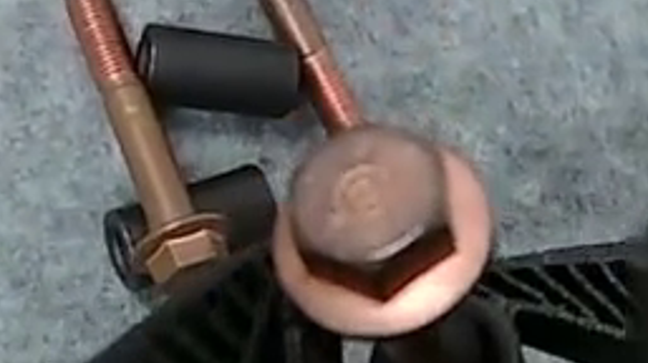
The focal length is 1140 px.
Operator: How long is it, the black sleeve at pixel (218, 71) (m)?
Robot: 0.036 meters
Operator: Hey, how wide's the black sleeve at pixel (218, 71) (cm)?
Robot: 1.8 centimeters
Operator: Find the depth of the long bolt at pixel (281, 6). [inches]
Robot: 10.4 inches
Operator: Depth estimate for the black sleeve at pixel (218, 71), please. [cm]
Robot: 24.7 centimeters
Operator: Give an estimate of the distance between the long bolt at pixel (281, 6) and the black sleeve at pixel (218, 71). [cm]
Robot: 2.6 centimeters
